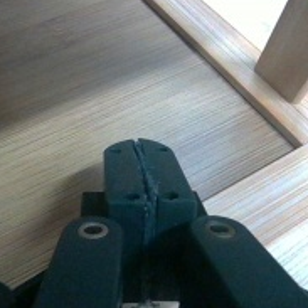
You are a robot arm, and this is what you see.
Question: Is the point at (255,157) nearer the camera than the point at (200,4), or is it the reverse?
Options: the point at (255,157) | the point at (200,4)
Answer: the point at (255,157)

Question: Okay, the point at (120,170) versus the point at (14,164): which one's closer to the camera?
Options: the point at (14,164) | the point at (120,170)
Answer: the point at (120,170)

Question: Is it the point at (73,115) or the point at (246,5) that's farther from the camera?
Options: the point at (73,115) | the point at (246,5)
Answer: the point at (246,5)

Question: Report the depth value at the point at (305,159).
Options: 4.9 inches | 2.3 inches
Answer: 4.9 inches

